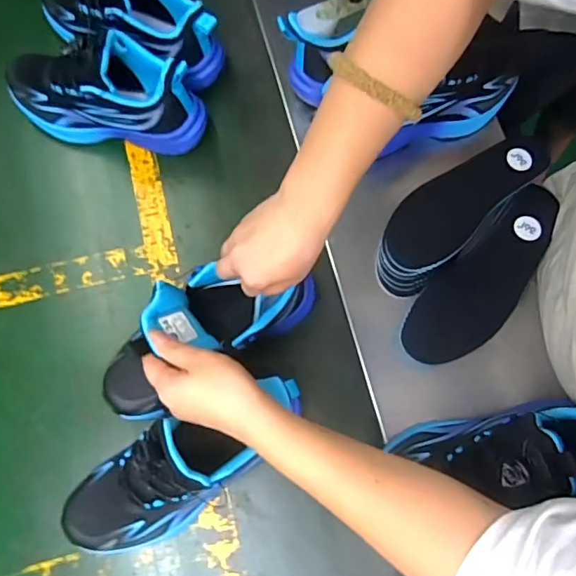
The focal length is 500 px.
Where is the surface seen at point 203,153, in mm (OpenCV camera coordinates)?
(-100, -160, 613)

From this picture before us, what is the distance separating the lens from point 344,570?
0.473 meters

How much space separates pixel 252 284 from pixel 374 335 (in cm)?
45.8

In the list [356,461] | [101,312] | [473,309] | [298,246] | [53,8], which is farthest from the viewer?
[53,8]

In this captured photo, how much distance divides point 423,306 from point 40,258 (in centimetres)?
42.2

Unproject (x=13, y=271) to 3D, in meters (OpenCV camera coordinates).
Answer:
(-0.304, -0.018, 0.571)

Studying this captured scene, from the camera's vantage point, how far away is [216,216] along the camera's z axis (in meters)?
0.587

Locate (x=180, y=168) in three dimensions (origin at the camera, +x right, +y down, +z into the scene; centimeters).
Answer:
(-12.7, -14.2, 60.9)

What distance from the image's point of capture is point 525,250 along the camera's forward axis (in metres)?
0.514

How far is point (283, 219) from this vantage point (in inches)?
14.89

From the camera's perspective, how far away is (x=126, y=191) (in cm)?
59.9

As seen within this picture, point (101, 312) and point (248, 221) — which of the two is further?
point (101, 312)

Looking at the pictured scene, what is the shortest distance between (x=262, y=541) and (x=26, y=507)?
0.236 m

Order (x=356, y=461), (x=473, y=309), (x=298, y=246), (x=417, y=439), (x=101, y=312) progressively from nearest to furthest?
(x=356, y=461)
(x=298, y=246)
(x=417, y=439)
(x=473, y=309)
(x=101, y=312)

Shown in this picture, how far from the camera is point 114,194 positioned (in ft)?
1.951

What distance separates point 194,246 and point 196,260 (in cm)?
1.8

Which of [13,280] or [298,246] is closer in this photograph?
[298,246]

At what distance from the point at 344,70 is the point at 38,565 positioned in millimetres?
513

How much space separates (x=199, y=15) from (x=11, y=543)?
22.36 inches

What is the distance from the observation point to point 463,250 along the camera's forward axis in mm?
516

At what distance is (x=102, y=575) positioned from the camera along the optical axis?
1.557ft

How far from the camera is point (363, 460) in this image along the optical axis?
325mm

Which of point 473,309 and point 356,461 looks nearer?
point 356,461
